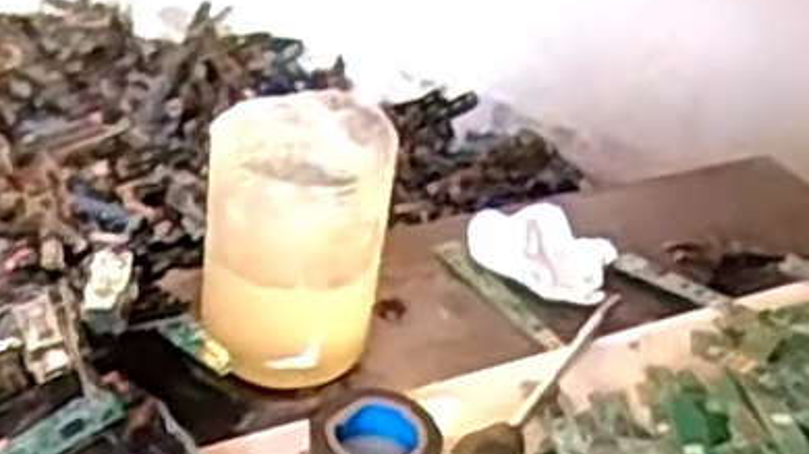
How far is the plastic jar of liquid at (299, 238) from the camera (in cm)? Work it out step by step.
Opposite edges: (306, 91), (289, 389)
Physical span ≈ 12.9 cm
Span in pixels = √((306 − 289)² + (389 − 91)²) = 298 px
Focal length ≈ 1440 px
Depth = focal length × physical span ÷ span in pixels = 1440 × 12.9 ÷ 298 = 62.3 cm
